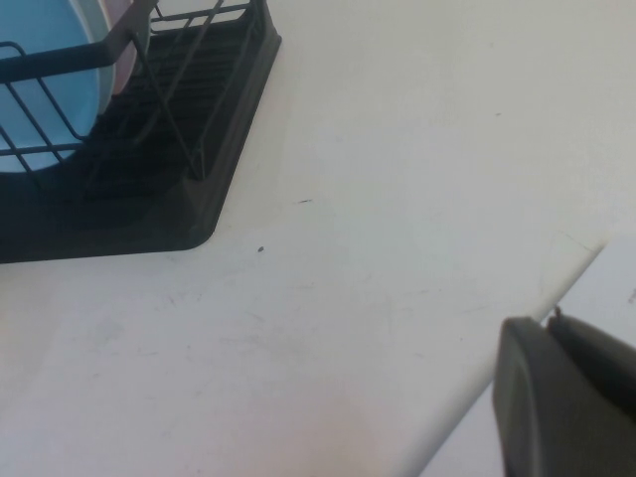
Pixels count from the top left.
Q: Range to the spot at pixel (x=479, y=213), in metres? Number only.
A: 0.344
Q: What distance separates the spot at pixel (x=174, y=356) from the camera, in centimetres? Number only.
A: 30.9
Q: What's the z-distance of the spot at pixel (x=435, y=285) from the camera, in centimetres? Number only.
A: 30.8
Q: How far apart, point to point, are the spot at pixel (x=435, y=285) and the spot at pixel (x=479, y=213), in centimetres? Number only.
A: 6.2
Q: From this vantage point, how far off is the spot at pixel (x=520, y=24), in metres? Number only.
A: 0.498
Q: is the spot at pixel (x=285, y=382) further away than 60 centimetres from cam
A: no
